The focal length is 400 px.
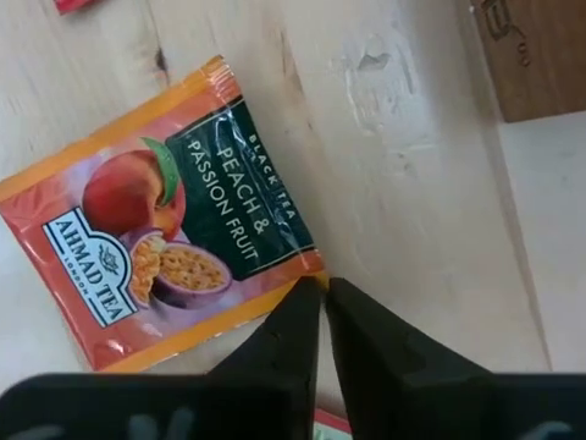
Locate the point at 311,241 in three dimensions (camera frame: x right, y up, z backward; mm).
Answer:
(5, -5, -97)

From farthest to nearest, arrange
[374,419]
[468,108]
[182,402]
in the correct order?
[468,108] > [374,419] > [182,402]

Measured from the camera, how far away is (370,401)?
0.232ft

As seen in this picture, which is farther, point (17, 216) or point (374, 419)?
point (17, 216)

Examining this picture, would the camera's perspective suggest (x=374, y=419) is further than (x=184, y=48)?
No

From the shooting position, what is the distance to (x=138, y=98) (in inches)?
3.98

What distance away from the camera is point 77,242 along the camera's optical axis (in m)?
0.098

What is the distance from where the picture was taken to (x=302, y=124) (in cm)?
10.0

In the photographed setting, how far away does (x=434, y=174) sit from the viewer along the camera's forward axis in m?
0.099

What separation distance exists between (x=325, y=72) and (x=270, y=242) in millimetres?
44

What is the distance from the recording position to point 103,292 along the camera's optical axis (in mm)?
101

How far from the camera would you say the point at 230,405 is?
36mm

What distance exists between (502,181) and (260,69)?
0.066 meters

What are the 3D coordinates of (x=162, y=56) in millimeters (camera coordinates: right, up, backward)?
(-33, 41, -99)

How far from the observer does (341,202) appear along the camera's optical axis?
4.02 inches

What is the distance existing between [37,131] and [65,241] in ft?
0.104

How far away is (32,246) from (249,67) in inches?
2.78
